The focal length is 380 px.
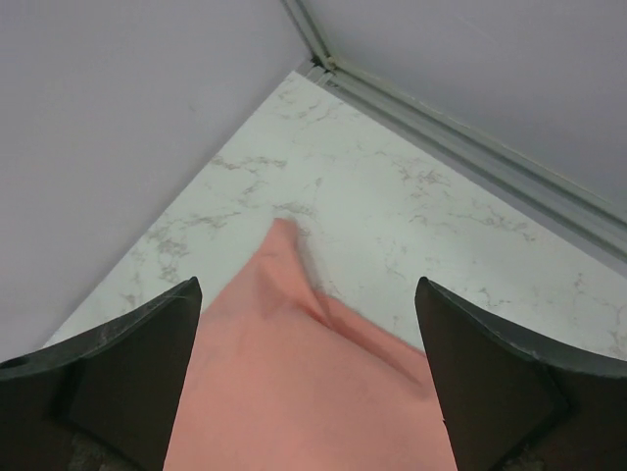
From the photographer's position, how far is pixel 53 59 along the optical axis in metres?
0.43

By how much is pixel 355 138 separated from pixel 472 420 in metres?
0.46

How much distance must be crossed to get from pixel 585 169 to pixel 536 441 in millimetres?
402

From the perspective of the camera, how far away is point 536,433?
0.07 m

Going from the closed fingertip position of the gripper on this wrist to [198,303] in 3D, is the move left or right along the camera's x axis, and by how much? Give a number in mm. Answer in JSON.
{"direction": "left", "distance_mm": 42}

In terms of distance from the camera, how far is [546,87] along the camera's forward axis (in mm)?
335

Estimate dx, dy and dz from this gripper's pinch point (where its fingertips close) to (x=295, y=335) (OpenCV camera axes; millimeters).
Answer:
(-17, 94, 297)

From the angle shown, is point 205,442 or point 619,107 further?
point 205,442

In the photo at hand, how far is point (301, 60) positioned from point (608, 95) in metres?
0.46

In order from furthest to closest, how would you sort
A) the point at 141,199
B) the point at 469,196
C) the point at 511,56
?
the point at 141,199
the point at 469,196
the point at 511,56

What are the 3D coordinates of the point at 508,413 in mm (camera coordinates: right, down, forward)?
(42, 38, 81)

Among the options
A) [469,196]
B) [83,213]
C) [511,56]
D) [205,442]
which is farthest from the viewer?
[83,213]

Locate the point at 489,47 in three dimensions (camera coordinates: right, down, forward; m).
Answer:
(0.163, -0.173, 0.347)

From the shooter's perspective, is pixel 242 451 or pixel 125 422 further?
pixel 242 451

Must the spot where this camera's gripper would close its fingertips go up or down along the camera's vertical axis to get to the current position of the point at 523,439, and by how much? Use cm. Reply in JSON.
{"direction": "down", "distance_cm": 1.9}

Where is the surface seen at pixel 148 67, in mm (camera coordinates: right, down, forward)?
(-215, -222, 499)

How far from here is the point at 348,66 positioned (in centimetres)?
59.6

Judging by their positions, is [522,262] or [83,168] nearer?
[522,262]

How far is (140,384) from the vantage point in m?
0.10

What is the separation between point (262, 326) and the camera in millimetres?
474

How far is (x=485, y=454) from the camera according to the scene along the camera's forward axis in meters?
0.09

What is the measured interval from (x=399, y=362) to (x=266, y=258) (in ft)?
0.69

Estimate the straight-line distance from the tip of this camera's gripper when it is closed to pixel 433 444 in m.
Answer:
0.29

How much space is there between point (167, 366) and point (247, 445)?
14.83 inches

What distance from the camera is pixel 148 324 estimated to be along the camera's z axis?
0.337ft

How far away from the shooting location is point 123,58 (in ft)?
1.56

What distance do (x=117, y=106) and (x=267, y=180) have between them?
0.728ft
